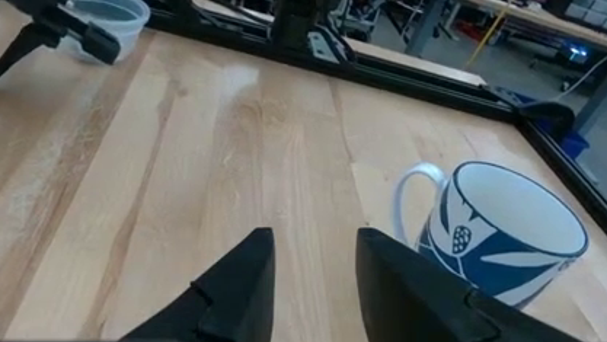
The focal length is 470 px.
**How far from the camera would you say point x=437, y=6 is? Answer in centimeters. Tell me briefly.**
About 235.1 cm.

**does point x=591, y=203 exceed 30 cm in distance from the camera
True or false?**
True.

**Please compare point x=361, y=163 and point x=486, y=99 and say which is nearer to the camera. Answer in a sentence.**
Point x=361, y=163 is closest.

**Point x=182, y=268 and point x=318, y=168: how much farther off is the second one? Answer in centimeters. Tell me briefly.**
Roughly 14.7 cm farther from the camera.

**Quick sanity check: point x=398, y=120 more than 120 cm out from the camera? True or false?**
False.

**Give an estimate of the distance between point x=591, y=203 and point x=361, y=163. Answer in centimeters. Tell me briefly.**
Somewhere around 28.5 cm.

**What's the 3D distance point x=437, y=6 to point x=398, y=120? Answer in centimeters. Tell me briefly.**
Best guess: 198.5 cm.

